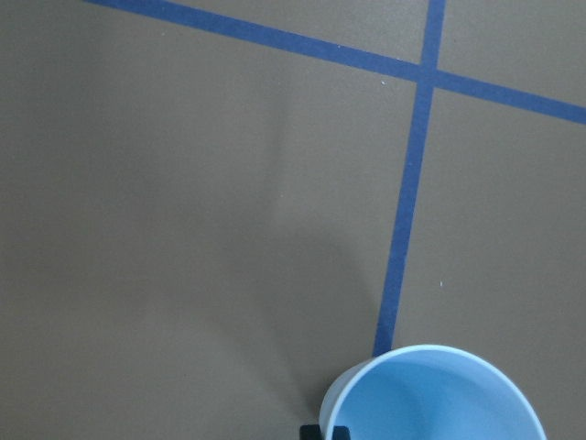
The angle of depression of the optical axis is 81 degrees.
